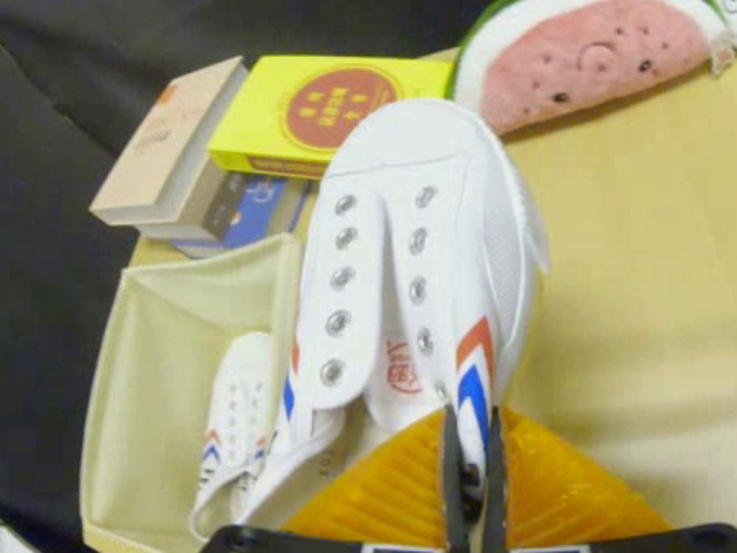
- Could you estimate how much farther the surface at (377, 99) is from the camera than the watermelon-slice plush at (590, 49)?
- 14.4 cm
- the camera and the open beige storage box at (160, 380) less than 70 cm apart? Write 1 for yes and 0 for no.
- 1
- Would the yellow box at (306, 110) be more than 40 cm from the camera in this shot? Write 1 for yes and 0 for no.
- 1
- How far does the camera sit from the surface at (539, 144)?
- 50.1 cm
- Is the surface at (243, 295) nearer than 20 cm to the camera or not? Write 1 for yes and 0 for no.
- 0
